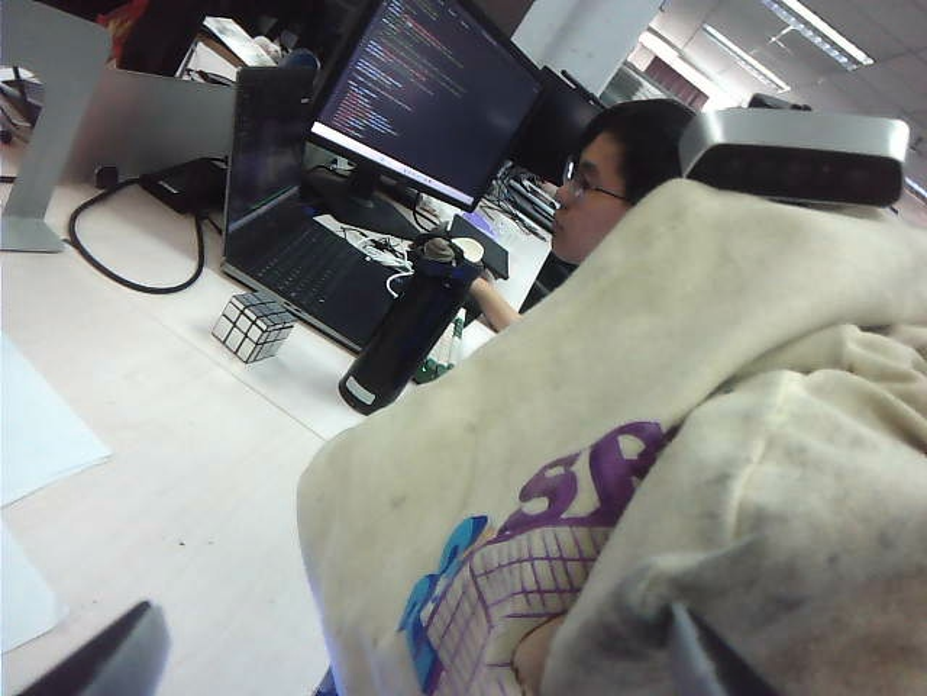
Q: How much jaw opening does the silver cube require (inches)? Number only.
A: 3.0
Q: Camera-wise, the silver cube or the bag, which is closer?
A: bag
Q: distance the silver cube seen at [254, 326] and the bag seen at [652, 437]
Use inches. Number only.
A: 27.4
Q: Where along the depth axis is the dark flask, counting from the camera (inches)? Number only.
A: 31.4
